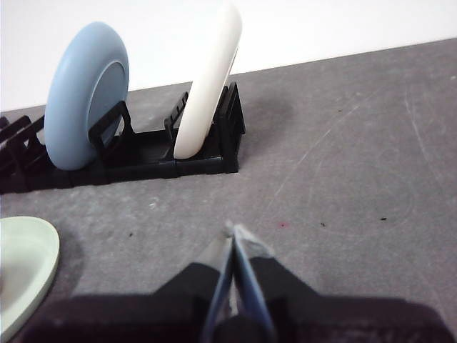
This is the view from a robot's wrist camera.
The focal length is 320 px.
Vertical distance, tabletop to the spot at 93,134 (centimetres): 7.0
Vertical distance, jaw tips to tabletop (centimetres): 12.4
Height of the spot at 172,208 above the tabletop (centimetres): 0.0
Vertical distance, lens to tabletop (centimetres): 21.7
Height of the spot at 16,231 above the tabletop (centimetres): 1.6
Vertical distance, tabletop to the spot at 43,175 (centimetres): 2.1
